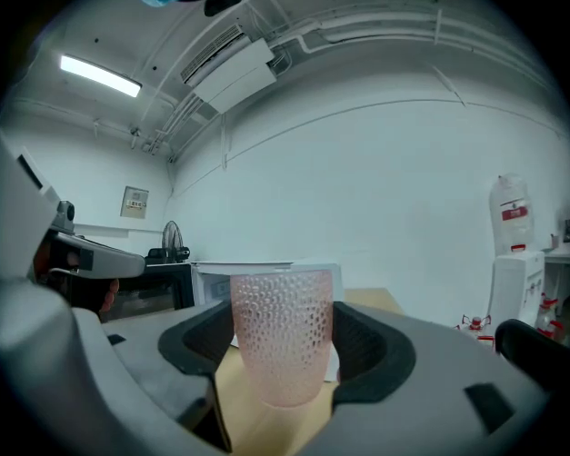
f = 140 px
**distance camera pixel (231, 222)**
Roughly 133.6cm.

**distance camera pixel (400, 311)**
Roughly 39.7cm.

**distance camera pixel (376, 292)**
Roughly 63.6cm.

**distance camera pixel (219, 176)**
Roughly 154.3cm.

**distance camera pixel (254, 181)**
Roughly 126.1cm.

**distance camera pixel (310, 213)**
Roughly 97.4cm.

